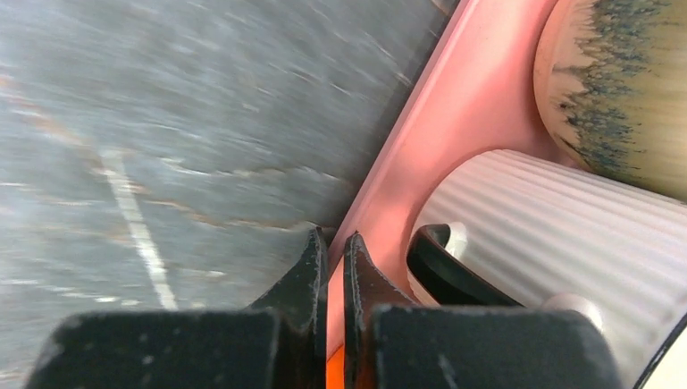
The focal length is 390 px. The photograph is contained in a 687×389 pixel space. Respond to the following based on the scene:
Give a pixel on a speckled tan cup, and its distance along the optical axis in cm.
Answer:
(643, 88), 11.5 cm

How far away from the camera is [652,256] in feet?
0.31

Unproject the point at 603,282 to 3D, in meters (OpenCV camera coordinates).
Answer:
(0.066, 0.022, 0.097)

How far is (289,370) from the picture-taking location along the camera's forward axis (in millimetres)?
44

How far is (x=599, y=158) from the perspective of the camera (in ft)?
0.44

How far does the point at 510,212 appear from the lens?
0.13 meters

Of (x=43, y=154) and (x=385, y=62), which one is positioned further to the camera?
(x=385, y=62)

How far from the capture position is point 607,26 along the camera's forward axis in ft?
0.42

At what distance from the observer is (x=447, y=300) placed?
11.4 cm

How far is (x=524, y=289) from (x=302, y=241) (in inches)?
3.16

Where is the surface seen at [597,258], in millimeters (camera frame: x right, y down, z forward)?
(67, 17, 102)

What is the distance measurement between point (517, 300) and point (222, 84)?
107 millimetres

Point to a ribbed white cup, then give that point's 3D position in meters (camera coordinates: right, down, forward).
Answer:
[572,249], at (0.064, 0.015, 0.108)

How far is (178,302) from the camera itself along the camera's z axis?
136 millimetres

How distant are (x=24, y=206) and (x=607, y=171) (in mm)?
182

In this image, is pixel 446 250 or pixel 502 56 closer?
pixel 446 250

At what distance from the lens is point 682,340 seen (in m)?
0.08

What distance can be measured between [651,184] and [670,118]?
0.074 feet

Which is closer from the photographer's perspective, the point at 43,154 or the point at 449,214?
the point at 43,154
